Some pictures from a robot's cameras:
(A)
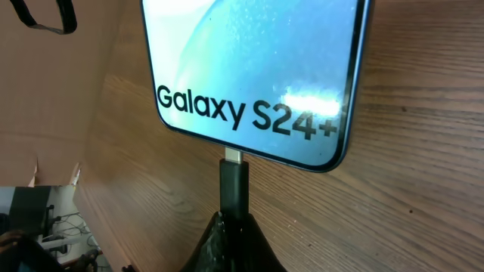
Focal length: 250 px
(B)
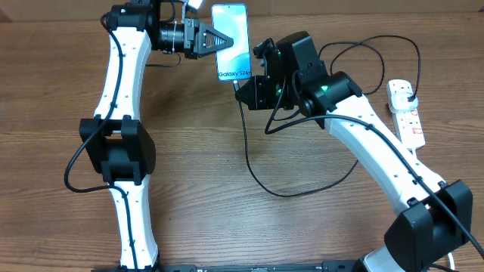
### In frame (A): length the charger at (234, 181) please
0.9 inches.

